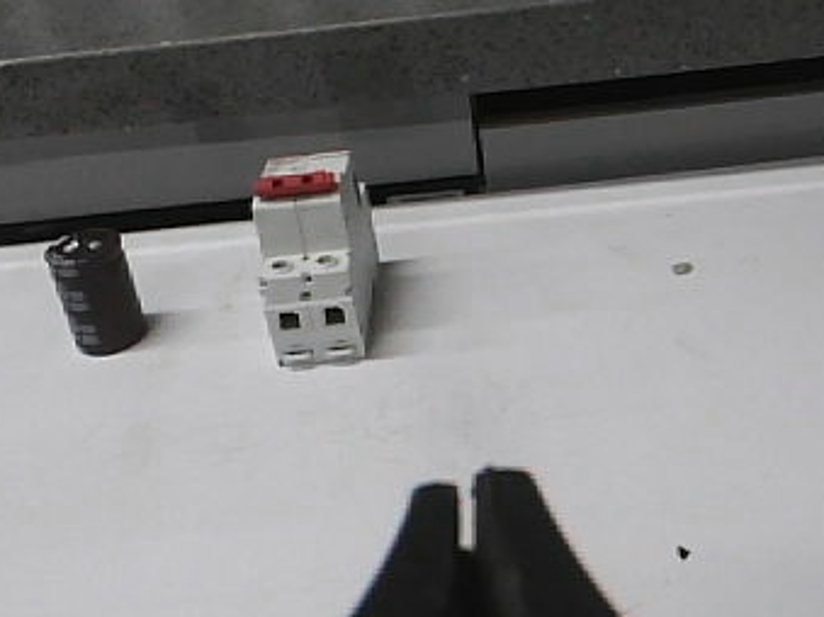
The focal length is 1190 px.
object length the black cylinder located at column 91, row 273 - 5.1 cm.
